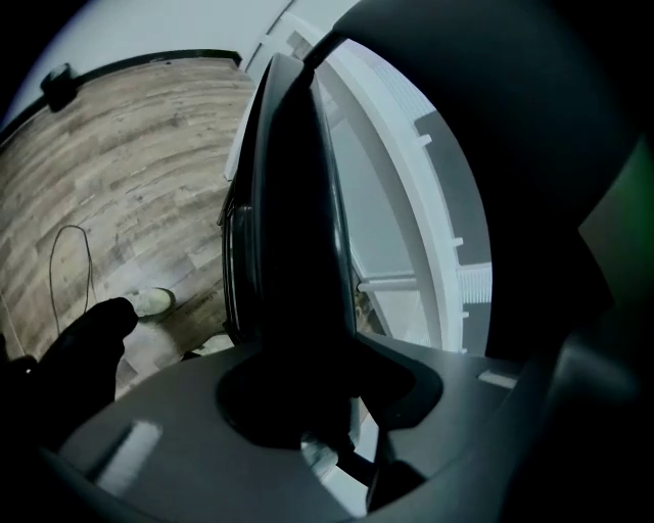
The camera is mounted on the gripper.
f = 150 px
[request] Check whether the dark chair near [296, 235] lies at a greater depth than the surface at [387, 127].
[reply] No.
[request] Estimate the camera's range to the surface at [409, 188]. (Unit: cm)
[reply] Around 24.9 centimeters.
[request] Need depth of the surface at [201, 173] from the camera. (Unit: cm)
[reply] Around 59.8 centimeters.
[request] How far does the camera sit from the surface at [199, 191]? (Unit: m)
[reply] Around 0.596 meters.
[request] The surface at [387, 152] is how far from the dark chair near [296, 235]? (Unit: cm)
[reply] Around 27.8 centimeters.
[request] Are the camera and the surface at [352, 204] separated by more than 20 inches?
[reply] Yes.
